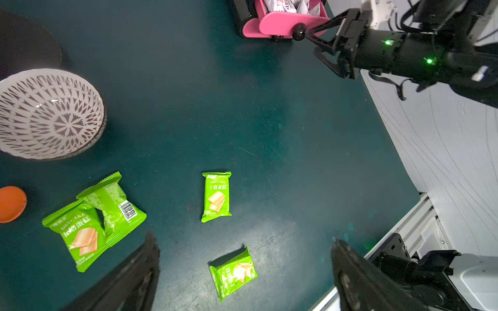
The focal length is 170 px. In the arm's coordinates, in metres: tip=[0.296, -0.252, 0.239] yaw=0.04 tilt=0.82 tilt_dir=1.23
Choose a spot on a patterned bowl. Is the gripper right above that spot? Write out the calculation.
Patterned bowl: at (52, 109)
Where the gripper would land: (197, 218)
Gap right in the picture: about -0.212 m
Gap up in the picture: about 0.145 m
Picture right, in the arm's axes = (cos(yaw), sin(yaw)) = (cos(0.04), sin(0.04)) = (0.999, 0.040)
Picture up, in the arm's axes = (-sin(yaw), cos(yaw)) = (-0.040, 0.999)
Move = gap right * picture right + gap up * picture up = -0.212 * (0.999, 0.040) + 0.145 * (-0.040, 0.999) = (-0.218, 0.136) m
Target = tip + move = (0.296, -0.252) + (-0.218, 0.136) = (0.078, -0.116) m
Length of the move = sqrt((-0.218)^2 + 0.136^2) = 0.257 m
Lined up (within 0.02 m)? 0.257 >= 0.02, so no
